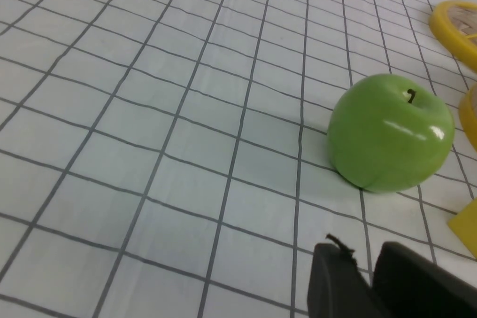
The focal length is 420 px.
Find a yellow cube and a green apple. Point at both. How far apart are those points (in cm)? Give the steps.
Yellow cube: pixel (471, 224), depth ≈ 28.6 cm
Green apple: pixel (390, 134), depth ≈ 26.1 cm
Difference across the image ≈ 8.9 cm
Depth difference = 28.6 − 26.1 = 2.5 cm
Straight-line distance = √(difference across the image² + depth difference²) = √(8.9² + 2.5²) = 9.2 cm
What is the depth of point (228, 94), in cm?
33.7
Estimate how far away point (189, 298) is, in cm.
21.4
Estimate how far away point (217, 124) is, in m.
0.310
